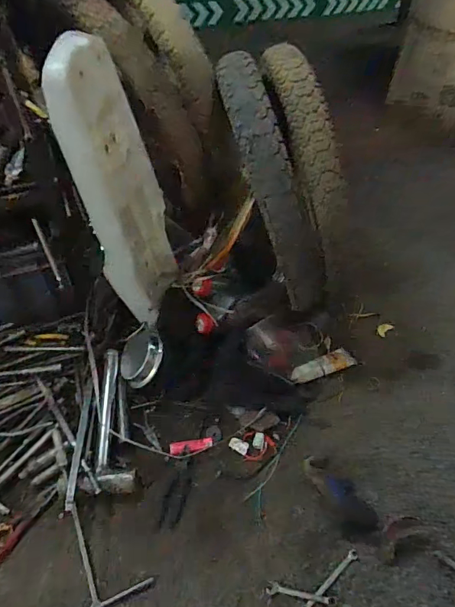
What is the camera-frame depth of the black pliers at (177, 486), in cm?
80.9
